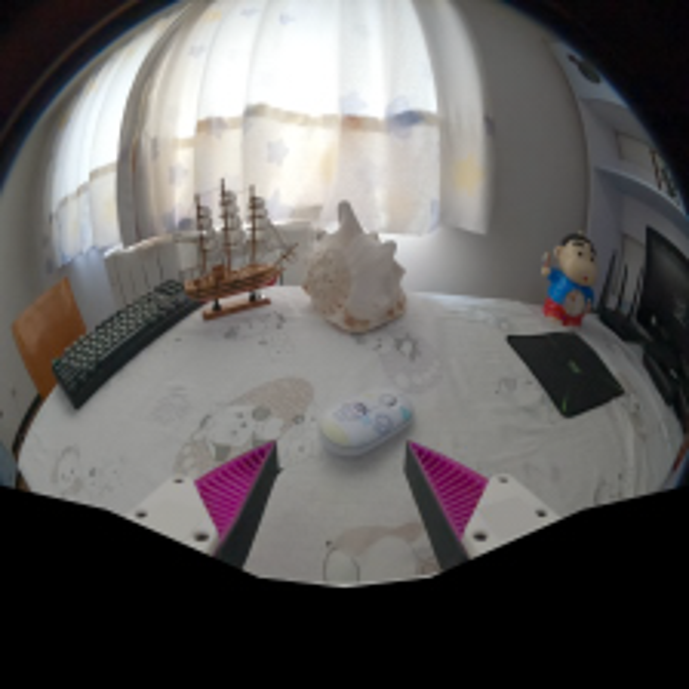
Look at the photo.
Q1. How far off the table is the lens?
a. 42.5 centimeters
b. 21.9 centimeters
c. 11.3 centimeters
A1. b.

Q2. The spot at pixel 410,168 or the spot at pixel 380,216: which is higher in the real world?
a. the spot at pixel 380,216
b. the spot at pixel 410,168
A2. b.

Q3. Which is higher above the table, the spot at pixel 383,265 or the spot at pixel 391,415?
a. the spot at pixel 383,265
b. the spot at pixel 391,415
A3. a.

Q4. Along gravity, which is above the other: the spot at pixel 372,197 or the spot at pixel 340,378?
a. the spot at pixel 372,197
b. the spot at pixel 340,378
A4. a.

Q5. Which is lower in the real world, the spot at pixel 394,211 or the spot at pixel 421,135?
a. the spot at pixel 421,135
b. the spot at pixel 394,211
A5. b.

